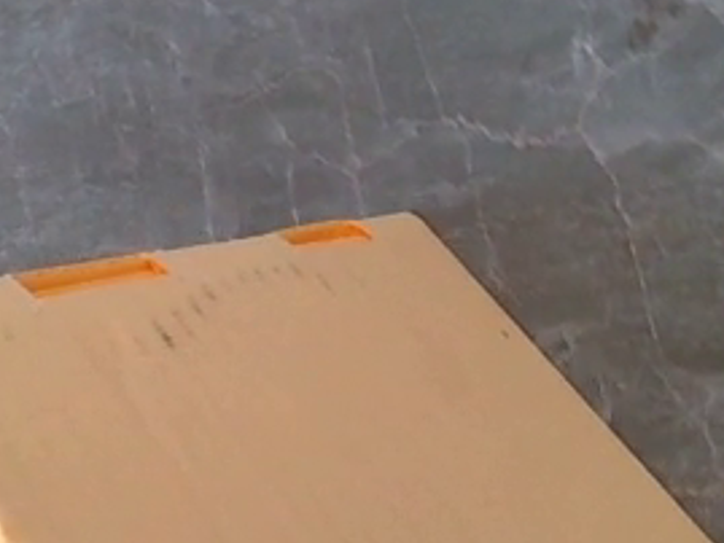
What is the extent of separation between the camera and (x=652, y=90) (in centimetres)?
15.1

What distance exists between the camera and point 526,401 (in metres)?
0.152

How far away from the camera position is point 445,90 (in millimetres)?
169

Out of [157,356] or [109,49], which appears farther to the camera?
[109,49]

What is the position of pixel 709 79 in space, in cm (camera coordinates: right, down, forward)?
(4.6, -2.5, 14.6)

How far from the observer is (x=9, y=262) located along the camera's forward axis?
0.793 ft

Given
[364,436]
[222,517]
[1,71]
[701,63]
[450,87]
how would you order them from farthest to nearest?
1. [1,71]
2. [450,87]
3. [701,63]
4. [364,436]
5. [222,517]

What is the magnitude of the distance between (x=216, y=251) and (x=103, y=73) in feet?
0.309

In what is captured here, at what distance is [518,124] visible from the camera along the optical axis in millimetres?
163

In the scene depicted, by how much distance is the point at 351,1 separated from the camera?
0.177 m

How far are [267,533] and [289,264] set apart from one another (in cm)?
4.7

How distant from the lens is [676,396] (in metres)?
0.155

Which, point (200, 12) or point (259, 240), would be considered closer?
point (259, 240)

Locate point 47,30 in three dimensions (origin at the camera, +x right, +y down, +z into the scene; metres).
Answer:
(-0.067, -0.051, 0.222)

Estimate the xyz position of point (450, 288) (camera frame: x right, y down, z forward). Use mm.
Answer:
(13, 3, 163)

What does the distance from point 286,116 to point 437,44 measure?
33 millimetres

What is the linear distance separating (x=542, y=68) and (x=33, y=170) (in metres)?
0.123

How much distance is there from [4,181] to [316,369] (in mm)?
138

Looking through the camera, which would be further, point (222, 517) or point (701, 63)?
point (701, 63)

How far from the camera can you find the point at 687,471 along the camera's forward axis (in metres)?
0.156

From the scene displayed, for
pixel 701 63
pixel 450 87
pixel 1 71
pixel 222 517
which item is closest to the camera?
pixel 222 517

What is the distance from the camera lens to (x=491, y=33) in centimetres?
16.3

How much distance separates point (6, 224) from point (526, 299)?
132 millimetres
